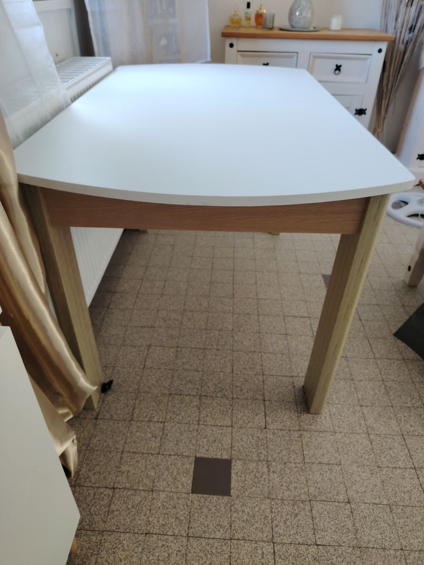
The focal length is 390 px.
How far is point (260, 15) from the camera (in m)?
2.412
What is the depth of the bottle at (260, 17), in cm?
243.7
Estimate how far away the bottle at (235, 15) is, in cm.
239.5
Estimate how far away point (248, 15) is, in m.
2.490
